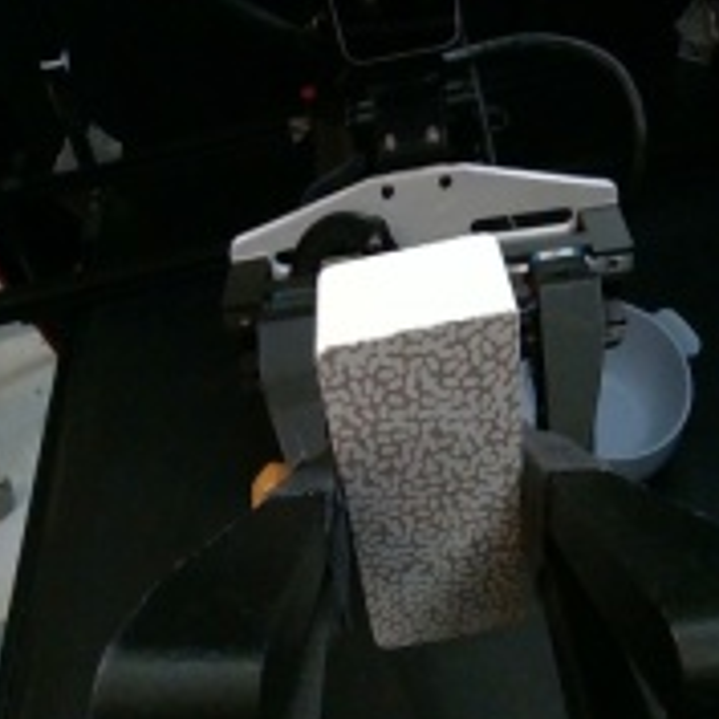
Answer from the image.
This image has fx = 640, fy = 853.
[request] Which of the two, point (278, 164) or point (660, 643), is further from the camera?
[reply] point (278, 164)
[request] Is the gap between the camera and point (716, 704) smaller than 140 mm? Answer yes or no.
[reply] yes
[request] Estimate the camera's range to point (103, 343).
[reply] 612 mm
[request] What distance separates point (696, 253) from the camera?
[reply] 591 mm
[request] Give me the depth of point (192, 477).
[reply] 508 mm
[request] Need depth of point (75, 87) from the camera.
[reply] 716 mm
